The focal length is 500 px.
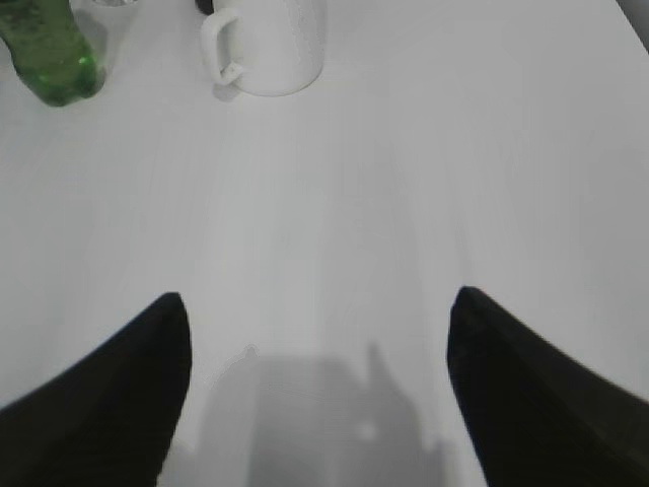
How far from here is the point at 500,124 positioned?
14.60 inches

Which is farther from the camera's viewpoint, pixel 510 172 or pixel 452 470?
pixel 510 172

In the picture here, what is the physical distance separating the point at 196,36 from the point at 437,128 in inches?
9.16

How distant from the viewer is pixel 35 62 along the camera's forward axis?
0.353 m

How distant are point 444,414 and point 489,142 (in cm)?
19.8

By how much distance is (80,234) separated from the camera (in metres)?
0.321

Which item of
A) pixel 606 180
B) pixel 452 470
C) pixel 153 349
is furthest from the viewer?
pixel 606 180

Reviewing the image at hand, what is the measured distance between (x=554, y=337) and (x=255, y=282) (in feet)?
0.563

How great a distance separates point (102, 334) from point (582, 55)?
415 mm

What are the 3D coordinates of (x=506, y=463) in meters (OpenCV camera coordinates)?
(0.032, 0.042, 0.090)

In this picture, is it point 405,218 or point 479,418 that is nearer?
point 479,418

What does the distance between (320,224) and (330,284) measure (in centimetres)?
4.4

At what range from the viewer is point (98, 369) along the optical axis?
0.084 metres

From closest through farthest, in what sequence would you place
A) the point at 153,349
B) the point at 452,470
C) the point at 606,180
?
the point at 153,349
the point at 452,470
the point at 606,180

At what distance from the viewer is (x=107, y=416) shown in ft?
0.254

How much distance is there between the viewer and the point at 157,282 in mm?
299

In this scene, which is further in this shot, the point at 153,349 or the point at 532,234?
the point at 532,234

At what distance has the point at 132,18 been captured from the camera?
462 mm

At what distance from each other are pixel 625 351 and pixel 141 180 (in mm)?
315

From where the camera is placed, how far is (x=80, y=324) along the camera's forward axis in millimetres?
285

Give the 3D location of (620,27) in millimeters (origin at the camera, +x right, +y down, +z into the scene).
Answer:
(255, -171, 436)

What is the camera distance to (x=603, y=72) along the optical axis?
402 millimetres

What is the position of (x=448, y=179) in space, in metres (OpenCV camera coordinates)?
(0.084, -0.032, 0.342)
